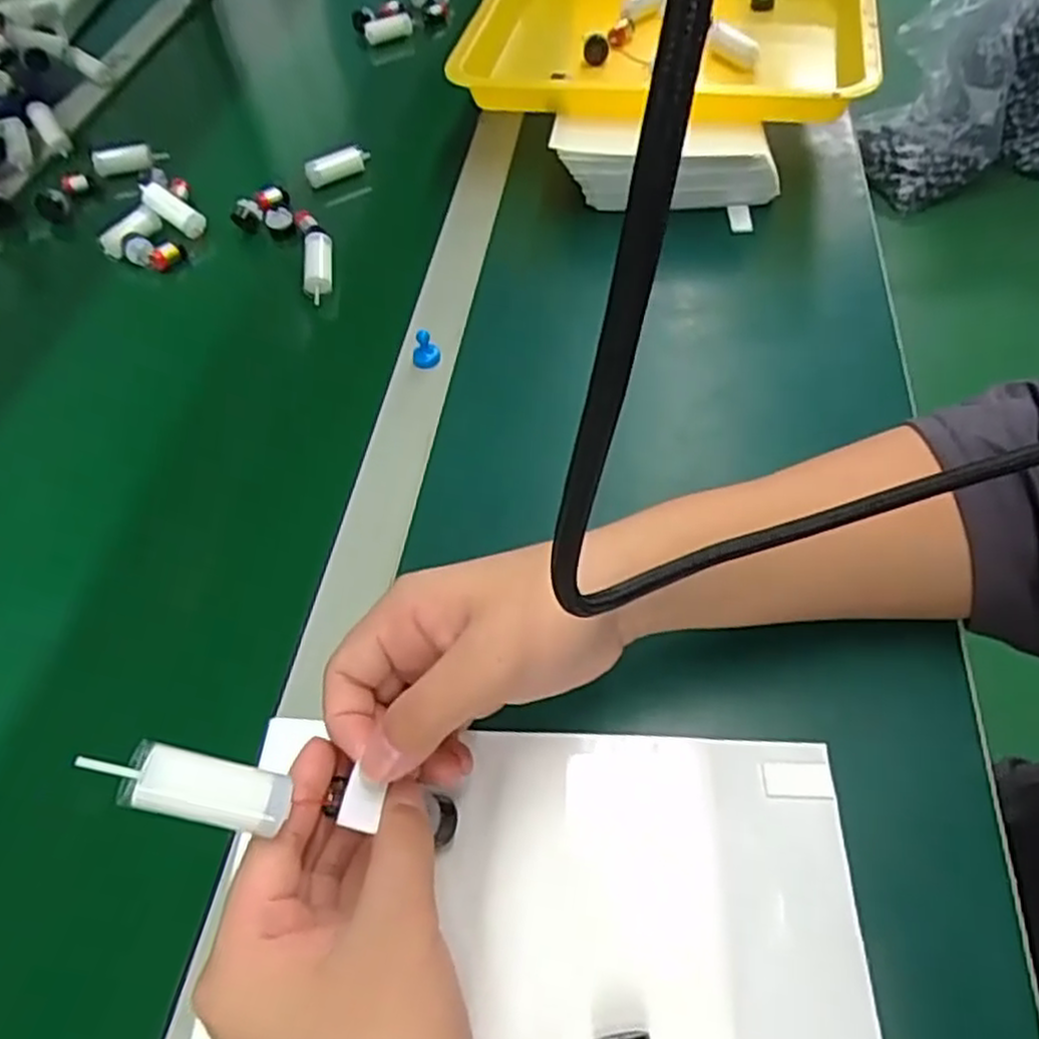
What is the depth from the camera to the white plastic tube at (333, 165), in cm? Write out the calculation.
Opposite edges: (306, 178), (369, 154)
Physical size across the view ≈ 6.0 cm
Size in the image = √((369 - 306)² + (178 - 154)²) = 67 px
Focal length ≈ 760 px
Distance from the camera = focal length · physical size / size in the image = 760 · 6.0 / 67 = 68.1 cm
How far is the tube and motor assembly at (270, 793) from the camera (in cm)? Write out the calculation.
Opposite edges: (73, 764), (454, 834)
Physical size across the view ≈ 14.3 cm
Size in the image = √((454 - 73)² + (834 - 764)²) = 387 px
Distance from the camera = focal length · physical size / size in the image = 760 · 14.3 / 387 = 28.1 cm
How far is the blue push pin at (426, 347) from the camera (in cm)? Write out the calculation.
Opposite edges: (424, 329), (424, 369)
Physical size across the view ≈ 2.8 cm
Size in the image = 369 - 329 = 40 px
Distance from the camera = focal length · physical size / size in the image = 760 · 2.8 / 40 = 53.2 cm
